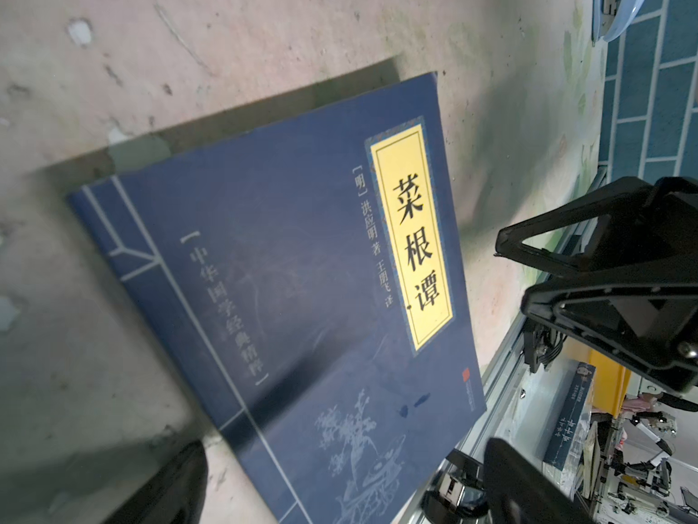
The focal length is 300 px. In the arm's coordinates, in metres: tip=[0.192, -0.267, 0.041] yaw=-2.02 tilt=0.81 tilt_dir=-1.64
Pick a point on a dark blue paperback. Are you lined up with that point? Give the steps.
Dark blue paperback: at (297, 309)
Spot straight below the gripper: (306, 427)
Offset right in the image ≈ -0.001 m
Offset up in the image ≈ 0.039 m
Image right, in the arm's axes = (cos(yaw), sin(yaw)) = (cos(-2.02), sin(-2.02)) = (-0.434, -0.901)
Image up, in the arm's axes = (-sin(yaw), cos(yaw)) = (0.901, -0.434)
Move = offset right × image right + offset up × image up = -0.001 × (-0.434, -0.901) + 0.039 × (0.901, -0.434) = (0.036, -0.016) m
Goal = tip + move = (0.192, -0.267) + (0.036, -0.016) = (0.228, -0.283) m
Distance to move = √(0.036² + (-0.016)²) = 0.039 m
Lined up (within 0.02 m)? 0.039 ≥ 0.02, so no
